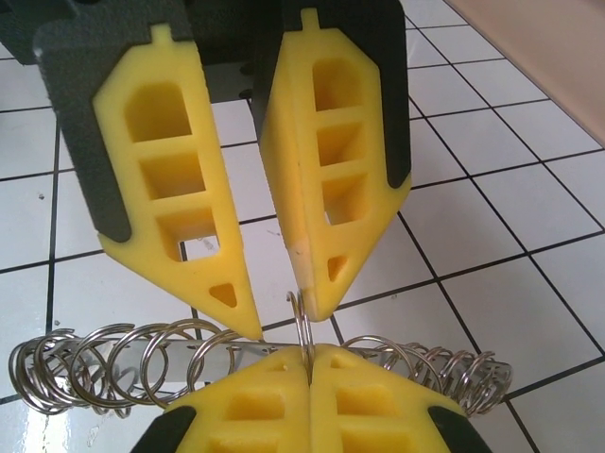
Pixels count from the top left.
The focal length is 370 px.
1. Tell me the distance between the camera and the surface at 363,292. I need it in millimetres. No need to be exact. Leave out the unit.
307
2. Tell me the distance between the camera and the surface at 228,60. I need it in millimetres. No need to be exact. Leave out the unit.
105
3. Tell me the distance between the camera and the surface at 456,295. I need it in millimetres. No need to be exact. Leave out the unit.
313
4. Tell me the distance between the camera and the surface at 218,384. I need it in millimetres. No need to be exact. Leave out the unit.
72
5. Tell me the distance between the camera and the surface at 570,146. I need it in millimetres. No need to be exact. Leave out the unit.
445
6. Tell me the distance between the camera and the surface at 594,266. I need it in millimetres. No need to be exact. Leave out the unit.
345
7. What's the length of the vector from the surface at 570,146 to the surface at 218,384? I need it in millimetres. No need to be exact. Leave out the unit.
521
